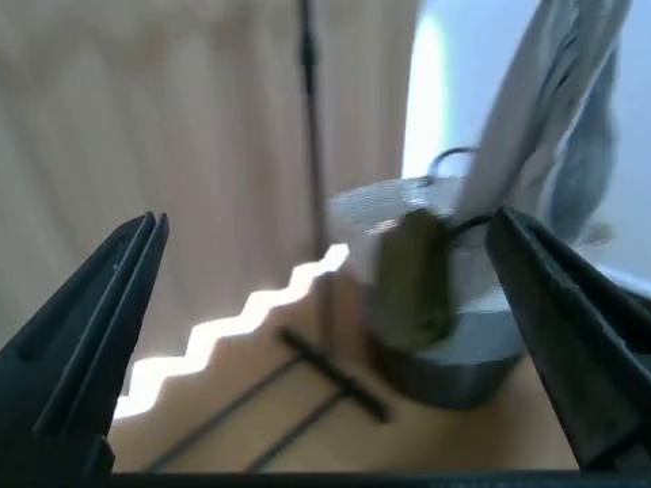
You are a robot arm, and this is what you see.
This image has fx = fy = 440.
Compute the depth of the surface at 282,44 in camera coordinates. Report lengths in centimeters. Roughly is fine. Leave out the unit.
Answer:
103
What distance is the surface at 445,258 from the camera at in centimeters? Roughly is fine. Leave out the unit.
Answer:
77
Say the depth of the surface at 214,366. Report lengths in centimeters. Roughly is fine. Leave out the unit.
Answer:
115
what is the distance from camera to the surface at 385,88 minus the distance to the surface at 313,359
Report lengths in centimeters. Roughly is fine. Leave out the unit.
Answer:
21
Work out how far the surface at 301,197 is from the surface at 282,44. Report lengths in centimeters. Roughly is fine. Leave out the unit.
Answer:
41
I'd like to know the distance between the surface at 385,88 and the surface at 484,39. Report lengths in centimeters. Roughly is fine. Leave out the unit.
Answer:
31
